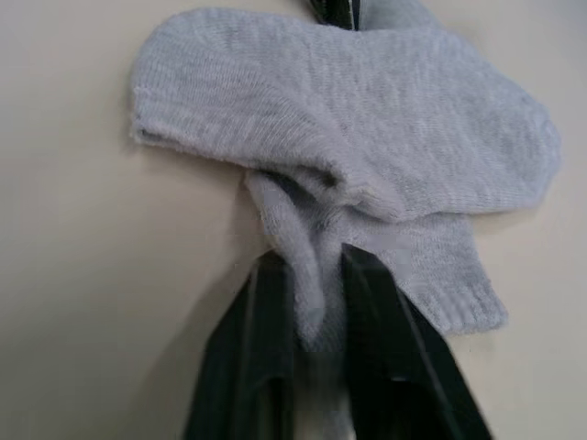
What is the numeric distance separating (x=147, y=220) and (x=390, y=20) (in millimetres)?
128

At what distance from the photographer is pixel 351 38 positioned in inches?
4.86

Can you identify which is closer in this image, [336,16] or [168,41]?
[168,41]

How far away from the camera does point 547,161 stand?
13.4cm

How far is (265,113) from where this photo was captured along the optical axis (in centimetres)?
9.4

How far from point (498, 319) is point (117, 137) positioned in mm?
119

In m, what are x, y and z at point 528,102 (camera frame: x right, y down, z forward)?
(0.093, -0.047, 0.143)

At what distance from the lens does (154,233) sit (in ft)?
0.30

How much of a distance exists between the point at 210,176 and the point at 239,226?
0.02 m

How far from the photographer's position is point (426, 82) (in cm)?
13.1

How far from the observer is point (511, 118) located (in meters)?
0.13

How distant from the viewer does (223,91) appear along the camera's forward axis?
0.10 m

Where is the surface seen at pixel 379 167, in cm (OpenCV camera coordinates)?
(2.5, -1.5, 10.8)

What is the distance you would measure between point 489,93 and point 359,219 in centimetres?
8.3

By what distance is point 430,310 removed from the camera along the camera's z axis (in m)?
0.10

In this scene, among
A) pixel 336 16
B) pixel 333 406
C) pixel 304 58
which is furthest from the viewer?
pixel 336 16

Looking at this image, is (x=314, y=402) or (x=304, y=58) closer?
(x=314, y=402)

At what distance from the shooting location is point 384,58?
0.13 meters

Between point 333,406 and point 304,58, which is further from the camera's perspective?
point 304,58

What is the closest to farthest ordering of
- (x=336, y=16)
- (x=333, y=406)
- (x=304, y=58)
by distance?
(x=333, y=406) < (x=304, y=58) < (x=336, y=16)

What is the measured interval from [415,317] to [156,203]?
0.07m

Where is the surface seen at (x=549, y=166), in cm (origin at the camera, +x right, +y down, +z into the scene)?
(9.6, -2.0, 13.5)
